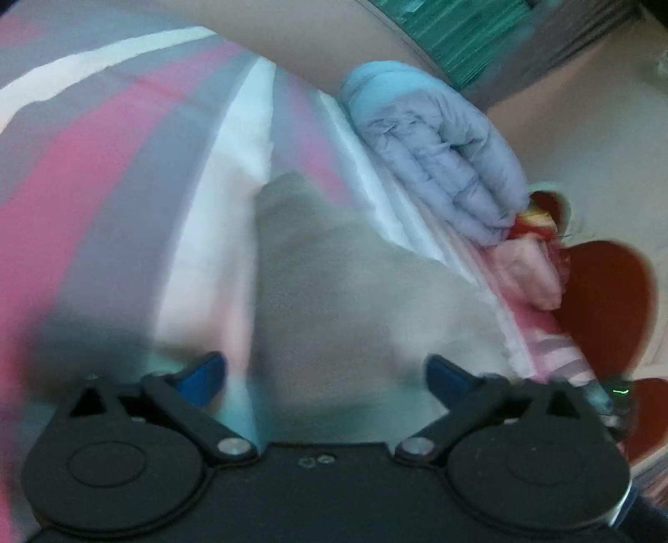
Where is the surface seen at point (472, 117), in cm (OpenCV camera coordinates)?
(31.1, -36.8, 56.8)

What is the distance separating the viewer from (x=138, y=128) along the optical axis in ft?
0.547

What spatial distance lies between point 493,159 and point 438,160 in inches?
5.95

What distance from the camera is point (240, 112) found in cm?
29.5

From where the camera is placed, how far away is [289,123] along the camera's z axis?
0.376 metres

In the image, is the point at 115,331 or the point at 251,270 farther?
the point at 251,270

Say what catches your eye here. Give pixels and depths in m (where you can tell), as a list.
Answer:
- dark red headboard (606,301)
- striped bed sheet (105,217): 0.116 m
- grey pants (334,284)
- rolled pale-blue quilt (439,155): 0.620 m

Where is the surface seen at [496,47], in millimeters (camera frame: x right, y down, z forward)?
(901, -1297, 1155)

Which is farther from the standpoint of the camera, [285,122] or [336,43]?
[336,43]

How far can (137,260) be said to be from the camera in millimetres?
118

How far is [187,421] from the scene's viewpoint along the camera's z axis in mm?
67

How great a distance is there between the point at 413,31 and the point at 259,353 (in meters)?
1.684

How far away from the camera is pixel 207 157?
200 millimetres

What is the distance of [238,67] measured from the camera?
436 mm

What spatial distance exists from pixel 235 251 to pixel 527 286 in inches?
41.59

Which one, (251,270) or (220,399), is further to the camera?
(251,270)

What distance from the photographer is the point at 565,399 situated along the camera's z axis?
0.071m

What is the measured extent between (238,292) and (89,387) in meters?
0.088
